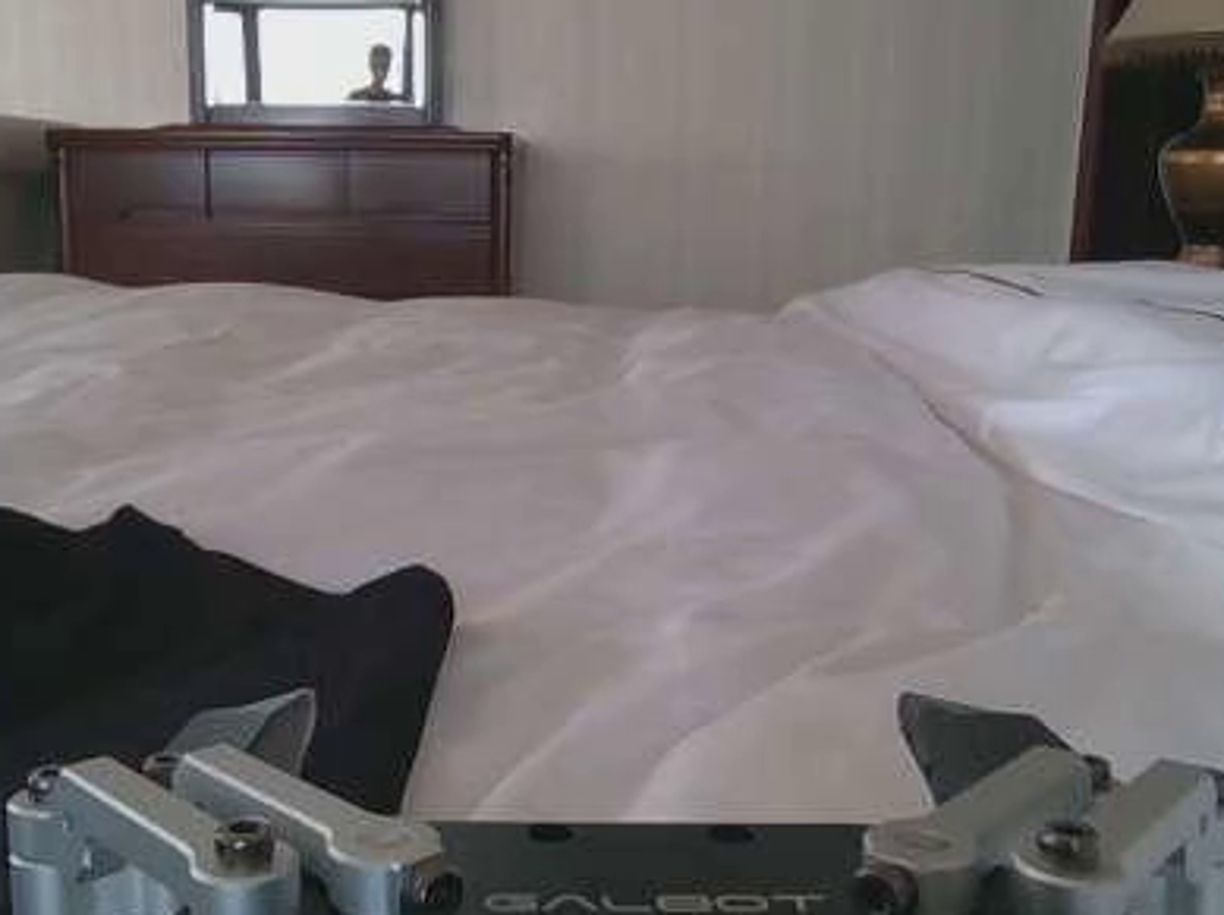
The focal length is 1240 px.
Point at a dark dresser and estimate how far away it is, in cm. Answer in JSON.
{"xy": [372, 212], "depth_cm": 303.2}
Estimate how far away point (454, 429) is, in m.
0.724
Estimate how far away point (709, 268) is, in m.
3.508
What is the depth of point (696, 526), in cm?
58.3
